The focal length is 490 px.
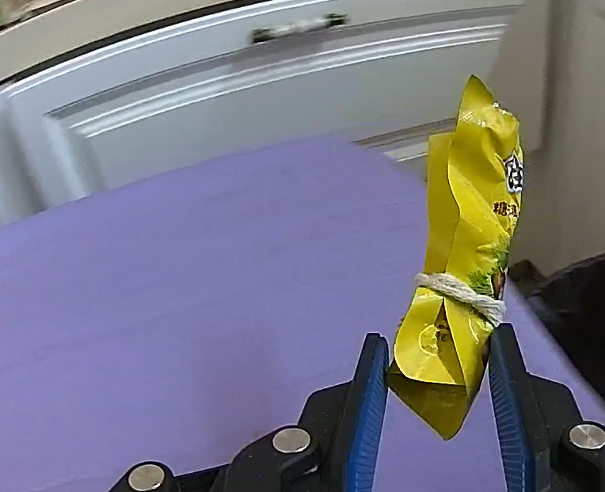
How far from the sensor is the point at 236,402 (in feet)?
0.741

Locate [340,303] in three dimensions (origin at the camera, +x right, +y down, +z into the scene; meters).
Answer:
(0.020, 0.031, 0.263)

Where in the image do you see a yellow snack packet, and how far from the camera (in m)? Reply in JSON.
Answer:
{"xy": [471, 240], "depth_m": 0.116}

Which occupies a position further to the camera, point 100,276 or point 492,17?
point 492,17

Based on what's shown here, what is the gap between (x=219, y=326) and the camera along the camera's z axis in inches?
10.59

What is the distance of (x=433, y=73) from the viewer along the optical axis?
0.627 m

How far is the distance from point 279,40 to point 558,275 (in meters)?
0.421

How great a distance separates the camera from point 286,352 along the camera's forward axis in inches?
9.59

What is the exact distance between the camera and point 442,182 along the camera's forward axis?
0.120m

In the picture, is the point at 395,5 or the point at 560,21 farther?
the point at 560,21

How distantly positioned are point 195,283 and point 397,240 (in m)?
0.130

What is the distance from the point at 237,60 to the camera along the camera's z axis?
22.22 inches

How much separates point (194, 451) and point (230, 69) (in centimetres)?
47.5

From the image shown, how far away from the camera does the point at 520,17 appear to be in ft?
1.958

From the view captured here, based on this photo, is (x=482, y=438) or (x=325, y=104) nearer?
(x=482, y=438)

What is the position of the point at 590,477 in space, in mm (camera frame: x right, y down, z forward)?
(43, 38, 61)

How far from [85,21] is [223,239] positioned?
0.394 meters

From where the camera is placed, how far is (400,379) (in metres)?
0.112
